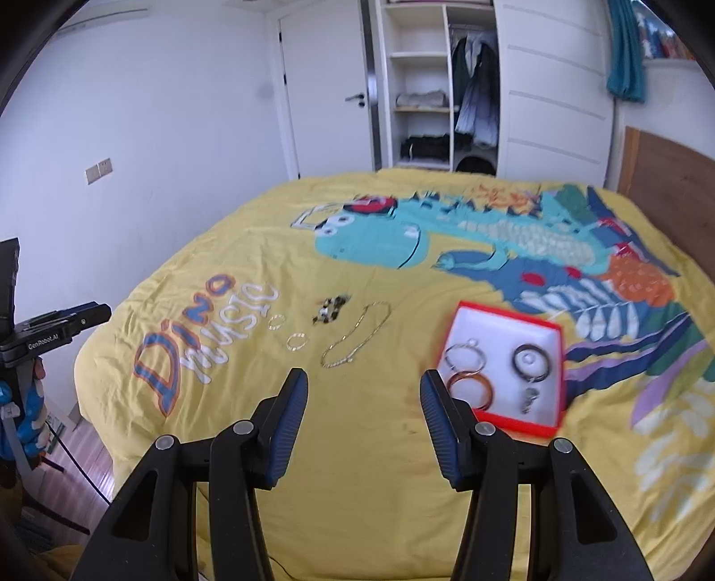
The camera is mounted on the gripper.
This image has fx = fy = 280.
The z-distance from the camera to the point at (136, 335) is 51.8 centimetres.
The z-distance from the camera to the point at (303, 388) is 10.2 centimetres.
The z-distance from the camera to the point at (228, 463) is 5.8 centimetres.
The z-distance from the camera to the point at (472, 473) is 6.1 centimetres.
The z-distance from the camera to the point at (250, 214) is 104.1 centimetres.
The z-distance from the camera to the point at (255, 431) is 7.2 centimetres.
